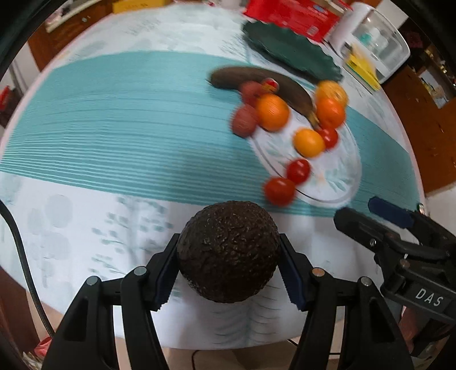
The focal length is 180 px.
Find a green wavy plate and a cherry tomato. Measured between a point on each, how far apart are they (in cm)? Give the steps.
Green wavy plate: at (298, 51), depth ≈ 27.1 cm
Cherry tomato: at (279, 189), depth ≈ 14.3 cm
Gap in the image plane ≈ 33.2 cm
Depth gap = 27.1 − 14.3 = 12.8 cm
Total distance = √(gap in the image plane² + depth gap²) = √(33.2² + 12.8²) = 35.6 cm
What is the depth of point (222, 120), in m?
0.175
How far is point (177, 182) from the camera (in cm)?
14.7
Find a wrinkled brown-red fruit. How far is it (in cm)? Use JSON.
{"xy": [244, 121], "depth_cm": 14.9}
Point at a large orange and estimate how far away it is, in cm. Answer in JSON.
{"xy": [273, 111], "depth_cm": 15.4}
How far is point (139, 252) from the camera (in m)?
0.125
